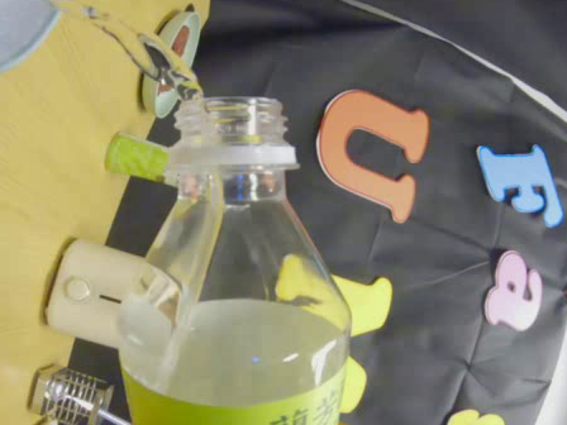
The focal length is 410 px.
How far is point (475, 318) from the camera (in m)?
0.896
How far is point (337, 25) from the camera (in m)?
0.815
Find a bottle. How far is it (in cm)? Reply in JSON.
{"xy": [234, 313], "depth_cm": 9.0}
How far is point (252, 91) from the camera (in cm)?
78.4
